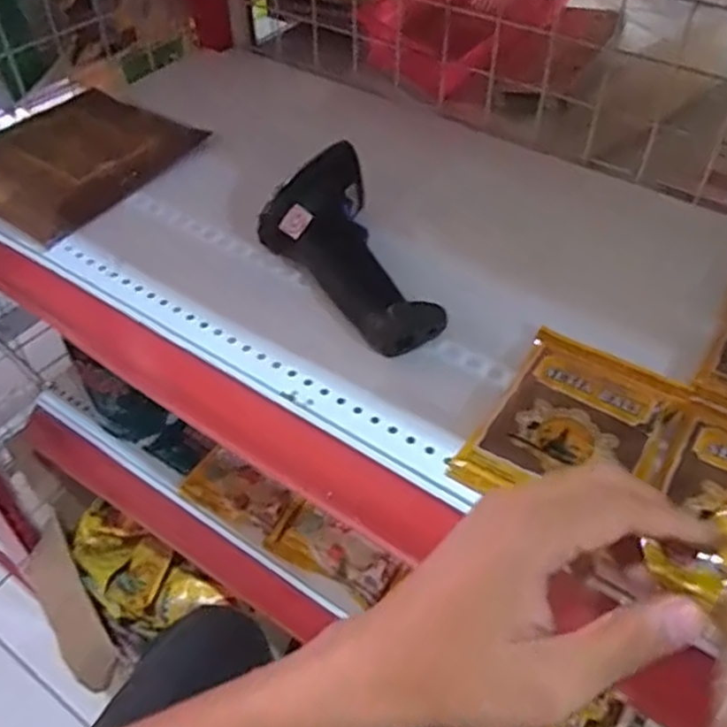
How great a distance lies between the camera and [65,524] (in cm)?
89.2

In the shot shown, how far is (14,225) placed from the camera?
54.8 centimetres

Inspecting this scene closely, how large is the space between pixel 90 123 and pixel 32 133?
4.7cm

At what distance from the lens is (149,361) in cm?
75.7

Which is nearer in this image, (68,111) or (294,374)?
(294,374)

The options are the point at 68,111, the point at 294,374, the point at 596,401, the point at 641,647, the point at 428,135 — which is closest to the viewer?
the point at 641,647

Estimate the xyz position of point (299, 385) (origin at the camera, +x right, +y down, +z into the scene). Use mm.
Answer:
(-39, 13, 437)

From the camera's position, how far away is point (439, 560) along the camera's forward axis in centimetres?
28.0

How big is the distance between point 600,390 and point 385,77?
446mm

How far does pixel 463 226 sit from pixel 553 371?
21.8cm

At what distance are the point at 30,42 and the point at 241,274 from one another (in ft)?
1.118

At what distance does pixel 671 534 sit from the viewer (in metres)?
0.267

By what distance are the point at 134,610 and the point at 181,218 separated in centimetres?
51.1

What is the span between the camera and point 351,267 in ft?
1.525

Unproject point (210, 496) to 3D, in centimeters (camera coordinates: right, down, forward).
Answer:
(-14.5, 12.5, 68.7)

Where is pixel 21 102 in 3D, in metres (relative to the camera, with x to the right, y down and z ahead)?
(-0.328, -0.252, 0.662)

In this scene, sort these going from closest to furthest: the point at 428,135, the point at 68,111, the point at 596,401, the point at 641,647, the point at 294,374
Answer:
the point at 641,647
the point at 596,401
the point at 294,374
the point at 68,111
the point at 428,135

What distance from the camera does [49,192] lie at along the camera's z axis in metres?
0.544

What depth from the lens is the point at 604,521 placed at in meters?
0.267

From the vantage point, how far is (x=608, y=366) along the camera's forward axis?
431mm

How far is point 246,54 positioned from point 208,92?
0.061 metres

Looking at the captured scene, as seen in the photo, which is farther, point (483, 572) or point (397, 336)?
point (397, 336)

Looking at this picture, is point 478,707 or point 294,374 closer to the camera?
point 478,707
